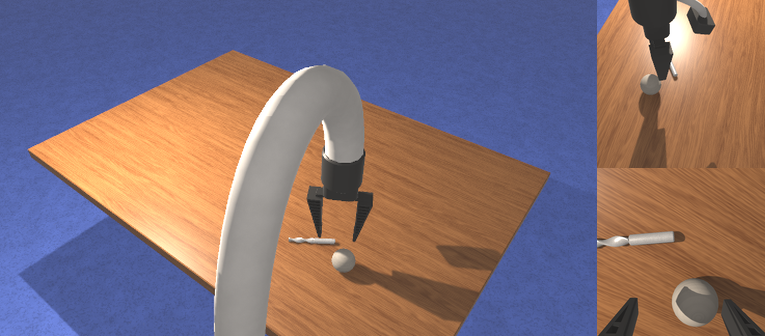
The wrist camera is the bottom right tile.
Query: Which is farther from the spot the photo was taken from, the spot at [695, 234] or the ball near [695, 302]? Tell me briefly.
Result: It would be the spot at [695, 234].
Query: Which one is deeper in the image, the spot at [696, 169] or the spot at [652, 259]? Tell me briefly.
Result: That would be the spot at [652, 259].
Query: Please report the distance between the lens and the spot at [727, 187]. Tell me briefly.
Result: Depth: 147 mm.
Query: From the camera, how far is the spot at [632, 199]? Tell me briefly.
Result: Roughly 145 mm.
